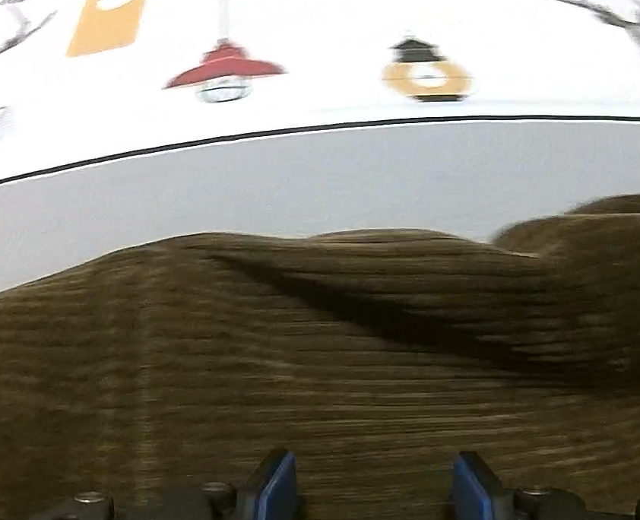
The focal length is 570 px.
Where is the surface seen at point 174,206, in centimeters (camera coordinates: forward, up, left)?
(30.1, 3.0, 7.9)

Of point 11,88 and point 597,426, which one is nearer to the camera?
point 597,426

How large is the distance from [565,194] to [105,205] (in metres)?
0.262

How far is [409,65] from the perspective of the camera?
377 millimetres

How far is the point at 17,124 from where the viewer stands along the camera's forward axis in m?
0.350

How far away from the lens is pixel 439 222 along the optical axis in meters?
0.294

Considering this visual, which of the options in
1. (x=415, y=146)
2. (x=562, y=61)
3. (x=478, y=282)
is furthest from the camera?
(x=562, y=61)

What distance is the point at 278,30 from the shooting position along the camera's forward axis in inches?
15.84

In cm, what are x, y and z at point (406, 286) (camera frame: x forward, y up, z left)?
(20.6, -0.9, -3.1)

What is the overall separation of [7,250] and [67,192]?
0.159 ft

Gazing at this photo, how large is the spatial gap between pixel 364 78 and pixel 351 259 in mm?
200

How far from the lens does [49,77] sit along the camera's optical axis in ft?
1.247

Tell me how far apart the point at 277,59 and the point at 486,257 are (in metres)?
0.239

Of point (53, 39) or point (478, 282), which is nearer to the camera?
point (478, 282)

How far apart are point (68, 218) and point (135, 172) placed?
47mm

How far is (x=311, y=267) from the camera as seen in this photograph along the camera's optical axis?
0.692 feet

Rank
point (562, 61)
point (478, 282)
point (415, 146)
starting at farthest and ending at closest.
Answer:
point (562, 61), point (415, 146), point (478, 282)

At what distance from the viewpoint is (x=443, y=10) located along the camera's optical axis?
1.399 ft

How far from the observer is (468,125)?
0.341m

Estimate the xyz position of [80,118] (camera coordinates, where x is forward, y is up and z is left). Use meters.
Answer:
(0.349, 0.097, 0.160)

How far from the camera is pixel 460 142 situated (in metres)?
0.331

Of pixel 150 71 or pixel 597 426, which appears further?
pixel 150 71

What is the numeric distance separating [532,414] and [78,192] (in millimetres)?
267
